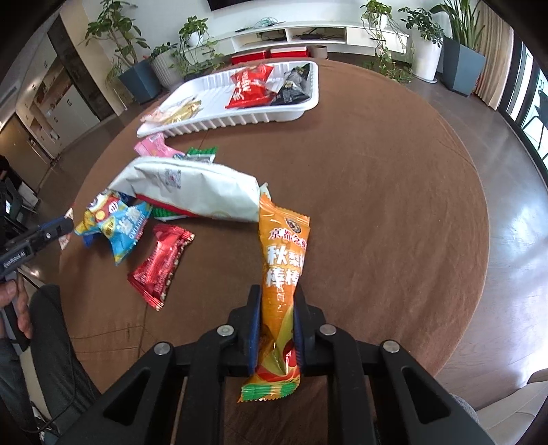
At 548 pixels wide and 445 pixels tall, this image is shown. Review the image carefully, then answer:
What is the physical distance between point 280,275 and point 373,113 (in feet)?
0.86

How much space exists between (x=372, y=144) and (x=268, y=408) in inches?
10.48

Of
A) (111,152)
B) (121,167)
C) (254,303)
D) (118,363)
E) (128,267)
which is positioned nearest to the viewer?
(254,303)

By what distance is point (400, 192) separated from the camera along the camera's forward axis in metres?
0.17

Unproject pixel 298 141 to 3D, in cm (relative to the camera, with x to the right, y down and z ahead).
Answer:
(2.7, -11.0, 21.9)

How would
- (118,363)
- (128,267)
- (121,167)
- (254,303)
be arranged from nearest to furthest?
1. (254,303)
2. (118,363)
3. (128,267)
4. (121,167)

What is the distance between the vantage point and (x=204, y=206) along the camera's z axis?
16.3 centimetres

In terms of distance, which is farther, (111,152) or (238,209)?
(111,152)

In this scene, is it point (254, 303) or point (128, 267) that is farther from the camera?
point (128, 267)

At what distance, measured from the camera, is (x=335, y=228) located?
0.16m

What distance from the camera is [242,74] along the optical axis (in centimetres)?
25.1

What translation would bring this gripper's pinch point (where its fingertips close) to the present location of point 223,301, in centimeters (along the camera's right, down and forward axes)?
(-4.1, 1.2, 2.4)

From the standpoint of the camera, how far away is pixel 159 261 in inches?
6.42

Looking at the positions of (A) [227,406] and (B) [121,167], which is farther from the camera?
(B) [121,167]

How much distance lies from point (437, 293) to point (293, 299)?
0.12 meters

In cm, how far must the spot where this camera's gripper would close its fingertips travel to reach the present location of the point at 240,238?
6.6

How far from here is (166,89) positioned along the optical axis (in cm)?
169.9

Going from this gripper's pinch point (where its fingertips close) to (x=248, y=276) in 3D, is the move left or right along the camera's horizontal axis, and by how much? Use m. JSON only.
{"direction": "left", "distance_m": 0.022}

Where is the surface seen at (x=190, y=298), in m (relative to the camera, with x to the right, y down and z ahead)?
(-0.070, 0.050, 0.159)

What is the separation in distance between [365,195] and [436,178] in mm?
93

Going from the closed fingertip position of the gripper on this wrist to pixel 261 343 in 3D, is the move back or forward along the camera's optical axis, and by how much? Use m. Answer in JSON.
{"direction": "back", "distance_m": 0.037}

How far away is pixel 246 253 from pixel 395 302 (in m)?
0.12

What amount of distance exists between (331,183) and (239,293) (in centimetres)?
12.5

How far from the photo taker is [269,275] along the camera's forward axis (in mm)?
104

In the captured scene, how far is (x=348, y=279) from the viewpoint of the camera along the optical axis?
0.14 m

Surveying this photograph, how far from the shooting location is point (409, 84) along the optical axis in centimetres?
114.7

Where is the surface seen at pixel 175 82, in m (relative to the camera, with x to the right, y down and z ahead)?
(-1.089, -1.703, 1.628)
